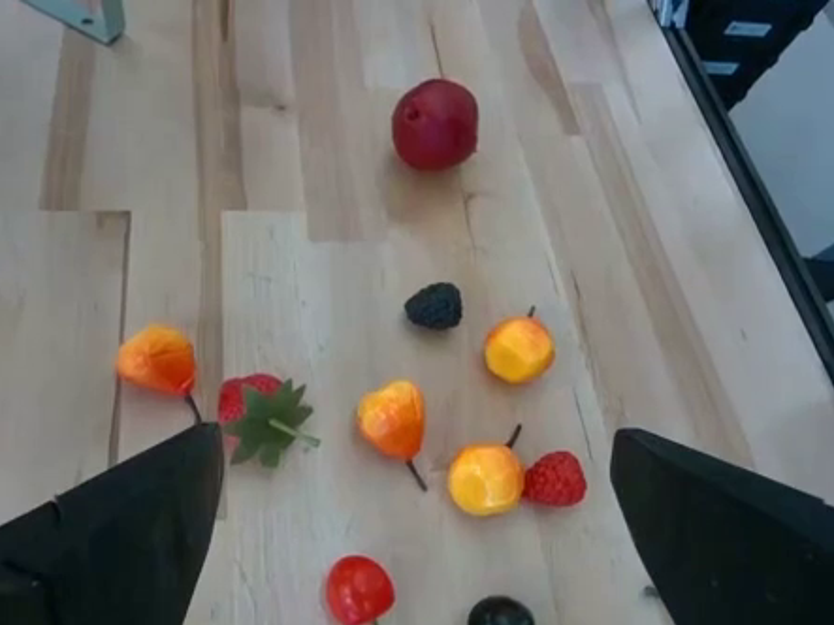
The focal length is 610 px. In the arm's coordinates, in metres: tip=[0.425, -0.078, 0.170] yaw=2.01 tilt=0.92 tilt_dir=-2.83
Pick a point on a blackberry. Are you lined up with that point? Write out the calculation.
Blackberry: at (433, 307)
Where the gripper would land if lowered straight down: (333, 593)
Gap right in the image ≈ 0.043 m
Gap up in the image ≈ 0.125 m
Image right, in the arm's axes = (cos(yaw), sin(yaw)) = (cos(2.01), sin(2.01)) = (-0.425, 0.905)
Image up, in the arm's axes = (-sin(yaw), cos(yaw)) = (-0.905, -0.425)
Move = gap right × image right + gap up × image up = 0.043 × (-0.425, 0.905) + 0.125 × (-0.905, -0.425) = (-0.131, -0.014) m
New position = tip + move = (0.425, -0.078) + (-0.131, -0.014) = (0.294, -0.092) m
Length of the move = √((-0.131)² + (-0.014)²) = 0.132 m
Lined up (within 0.02 m)? 0.132 ≥ 0.02, so no
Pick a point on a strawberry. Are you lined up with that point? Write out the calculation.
Strawberry: at (258, 407)
Where the gripper would land if lowered straight down: (333, 593)
Gap right in the image ≈ -0.032 m
Gap up in the image ≈ 0.063 m
Image right, in the arm's axes = (cos(yaw), sin(yaw)) = (cos(2.01), sin(2.01)) = (-0.425, 0.905)
Image up, in the arm's axes = (-sin(yaw), cos(yaw)) = (-0.905, -0.425)
Move = gap right × image right + gap up × image up = -0.032 × (-0.425, 0.905) + 0.063 × (-0.905, -0.425) = (-0.043, -0.056) m
New position = tip + move = (0.425, -0.078) + (-0.043, -0.056) = (0.382, -0.134) m
Length of the move = √((-0.043)² + (-0.056)²) = 0.071 m
Lined up (within 0.02 m)? 0.071 ≥ 0.02, so no
